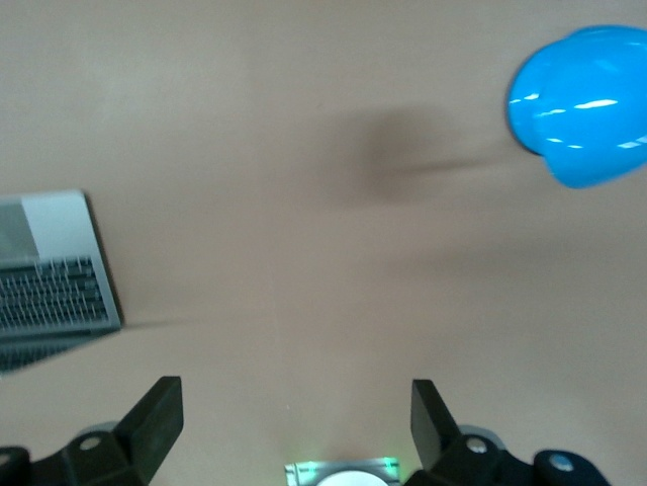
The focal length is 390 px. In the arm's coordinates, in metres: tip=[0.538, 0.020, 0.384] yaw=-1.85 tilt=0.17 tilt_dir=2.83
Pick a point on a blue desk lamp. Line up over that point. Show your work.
Blue desk lamp: pixel (578, 93)
Going straight down, the gripper lands at: (316, 208)
Gap right in the image: about 0.189 m
Gap up in the image: about 0.127 m
Image right, in the arm's axes = (cos(yaw), sin(yaw)) = (cos(-1.85), sin(-1.85)) = (-0.276, -0.961)
Image up, in the arm's axes = (-sin(yaw), cos(yaw)) = (0.961, -0.276)
Move = gap right * image right + gap up * image up = 0.189 * (-0.276, -0.961) + 0.127 * (0.961, -0.276) = (0.070, -0.217) m
Target = tip + move = (0.538, 0.020) + (0.070, -0.217) = (0.608, -0.197) m
Length of the move = sqrt(0.070^2 + (-0.217)^2) = 0.228 m
Already lined up (within 0.02 m)? 0.228 >= 0.02, so no
